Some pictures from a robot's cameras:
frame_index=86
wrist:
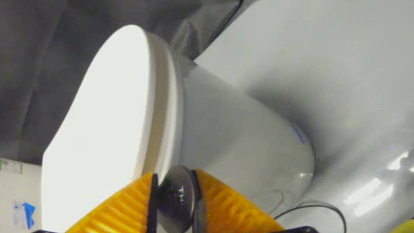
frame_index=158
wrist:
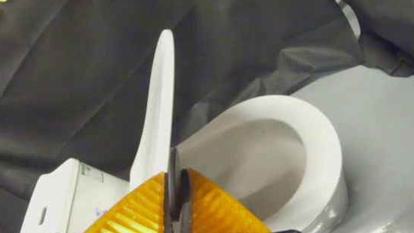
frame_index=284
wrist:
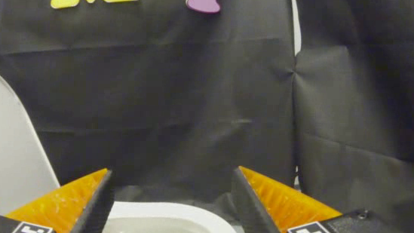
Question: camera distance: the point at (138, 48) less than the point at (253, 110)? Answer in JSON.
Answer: {"value": true}

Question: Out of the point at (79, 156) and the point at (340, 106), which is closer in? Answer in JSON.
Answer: {"value": "point at (340, 106)"}

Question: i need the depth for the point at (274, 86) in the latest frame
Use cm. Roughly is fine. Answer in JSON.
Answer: {"value_cm": 100}

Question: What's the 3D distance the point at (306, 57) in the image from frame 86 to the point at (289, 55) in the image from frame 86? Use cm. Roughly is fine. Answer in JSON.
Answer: {"value_cm": 6}

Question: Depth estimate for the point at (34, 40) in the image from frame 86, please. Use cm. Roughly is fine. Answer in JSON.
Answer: {"value_cm": 67}

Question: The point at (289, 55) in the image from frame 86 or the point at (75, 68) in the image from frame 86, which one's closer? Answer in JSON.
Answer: {"value": "point at (289, 55) in the image from frame 86"}

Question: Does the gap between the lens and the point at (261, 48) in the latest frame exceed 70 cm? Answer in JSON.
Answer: {"value": true}

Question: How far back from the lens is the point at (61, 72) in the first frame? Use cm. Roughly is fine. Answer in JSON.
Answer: {"value_cm": 81}

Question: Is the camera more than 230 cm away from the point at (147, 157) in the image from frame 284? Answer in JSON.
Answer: {"value": false}

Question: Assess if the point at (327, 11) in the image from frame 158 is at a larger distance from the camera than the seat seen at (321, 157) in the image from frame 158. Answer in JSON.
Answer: {"value": true}

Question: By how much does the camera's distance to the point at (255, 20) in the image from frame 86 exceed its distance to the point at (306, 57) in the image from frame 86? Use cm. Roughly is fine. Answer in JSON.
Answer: {"value_cm": 19}

